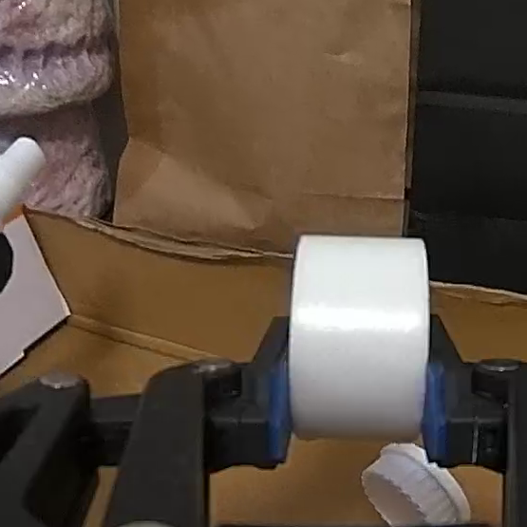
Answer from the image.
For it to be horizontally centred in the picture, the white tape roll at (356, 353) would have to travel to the left.
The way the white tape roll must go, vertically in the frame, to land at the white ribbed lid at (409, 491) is down.
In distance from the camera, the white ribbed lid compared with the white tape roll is farther.
